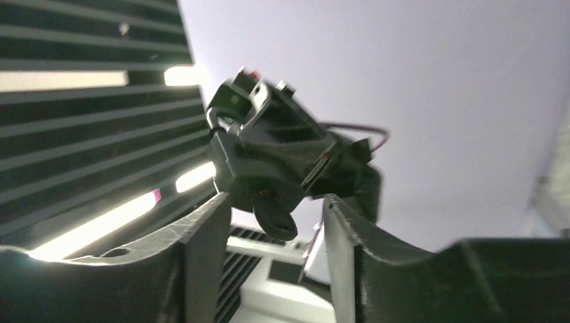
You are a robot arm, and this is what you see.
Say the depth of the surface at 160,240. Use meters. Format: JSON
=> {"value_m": 0.084}
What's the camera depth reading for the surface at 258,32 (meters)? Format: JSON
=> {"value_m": 0.728}
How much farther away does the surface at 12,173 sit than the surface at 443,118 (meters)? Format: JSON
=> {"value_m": 0.789}
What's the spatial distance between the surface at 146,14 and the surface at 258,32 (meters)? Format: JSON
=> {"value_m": 1.866}
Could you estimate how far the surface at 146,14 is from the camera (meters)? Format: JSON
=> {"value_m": 2.129}
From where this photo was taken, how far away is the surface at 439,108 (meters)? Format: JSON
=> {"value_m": 0.637}
